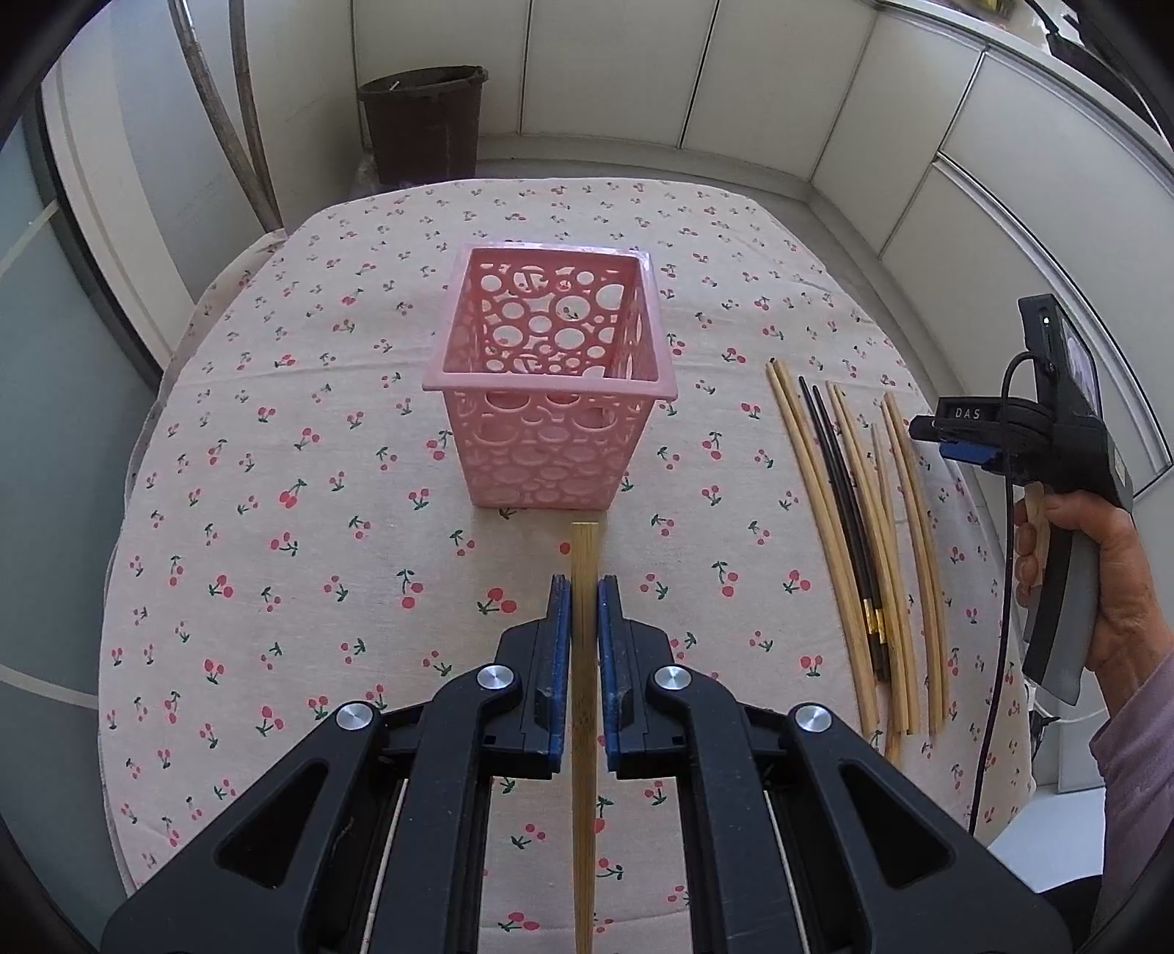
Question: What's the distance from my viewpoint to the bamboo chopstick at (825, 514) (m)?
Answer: Roughly 0.233 metres.

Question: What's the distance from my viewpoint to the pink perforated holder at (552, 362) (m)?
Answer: Roughly 0.221 metres.

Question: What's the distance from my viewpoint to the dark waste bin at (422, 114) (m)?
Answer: Roughly 0.571 metres.

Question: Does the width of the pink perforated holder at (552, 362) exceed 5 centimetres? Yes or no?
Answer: Yes.

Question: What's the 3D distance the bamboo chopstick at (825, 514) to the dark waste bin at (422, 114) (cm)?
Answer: Roughly 86.7 centimetres.

